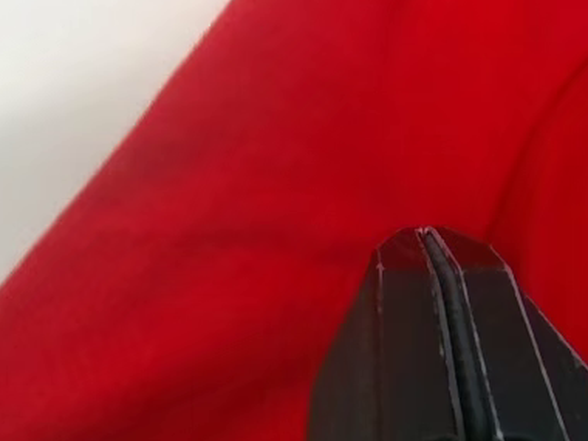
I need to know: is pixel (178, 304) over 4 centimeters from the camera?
yep
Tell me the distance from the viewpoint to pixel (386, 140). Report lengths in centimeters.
9.7 centimeters
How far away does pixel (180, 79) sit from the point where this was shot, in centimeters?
9.7 centimeters
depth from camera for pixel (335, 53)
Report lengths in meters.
0.099 meters
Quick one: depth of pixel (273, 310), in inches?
3.4 inches
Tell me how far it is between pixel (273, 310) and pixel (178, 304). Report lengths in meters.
0.013 meters
